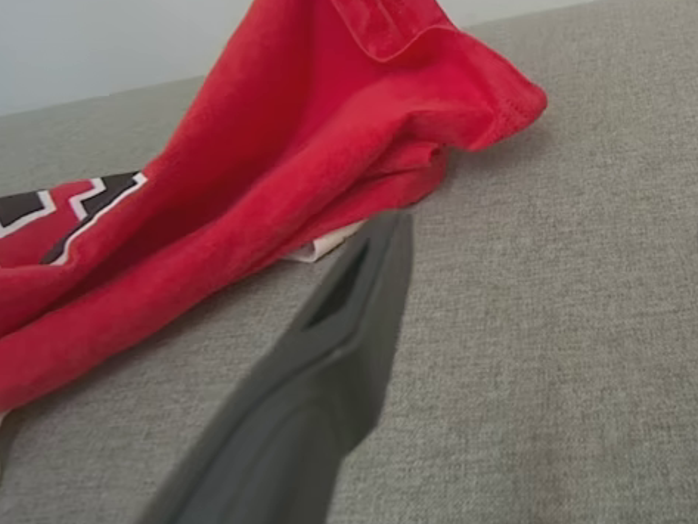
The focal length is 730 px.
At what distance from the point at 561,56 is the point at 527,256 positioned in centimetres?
12.9

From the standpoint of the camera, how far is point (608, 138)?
9.25 inches

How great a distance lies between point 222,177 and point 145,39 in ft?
1.32

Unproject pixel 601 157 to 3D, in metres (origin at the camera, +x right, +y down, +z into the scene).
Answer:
(0.082, -0.033, 0.229)

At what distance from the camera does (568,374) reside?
0.18 metres

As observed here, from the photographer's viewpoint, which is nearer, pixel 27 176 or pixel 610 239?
pixel 610 239

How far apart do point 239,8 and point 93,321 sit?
0.39 meters

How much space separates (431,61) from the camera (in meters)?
0.25

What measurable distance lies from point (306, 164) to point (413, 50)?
0.06 m

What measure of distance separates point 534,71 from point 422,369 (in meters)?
0.15

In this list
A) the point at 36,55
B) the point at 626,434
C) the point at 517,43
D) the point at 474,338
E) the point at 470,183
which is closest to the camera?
the point at 626,434

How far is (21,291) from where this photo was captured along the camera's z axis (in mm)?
231

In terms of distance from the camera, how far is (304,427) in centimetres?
7.9

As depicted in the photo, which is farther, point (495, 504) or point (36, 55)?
point (36, 55)

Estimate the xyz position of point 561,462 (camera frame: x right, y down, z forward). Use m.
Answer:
(0.047, 0.045, 0.163)

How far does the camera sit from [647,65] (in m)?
0.26

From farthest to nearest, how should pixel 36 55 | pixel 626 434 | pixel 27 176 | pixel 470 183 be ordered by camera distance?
pixel 36 55 > pixel 27 176 > pixel 470 183 > pixel 626 434

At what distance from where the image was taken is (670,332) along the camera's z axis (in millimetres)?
171

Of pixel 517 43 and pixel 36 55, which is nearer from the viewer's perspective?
pixel 517 43

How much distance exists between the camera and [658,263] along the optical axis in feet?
0.62

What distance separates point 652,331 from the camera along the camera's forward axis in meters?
0.17

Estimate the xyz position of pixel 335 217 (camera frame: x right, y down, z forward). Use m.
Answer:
(-0.004, -0.014, 0.243)

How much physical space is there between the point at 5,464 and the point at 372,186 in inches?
4.81
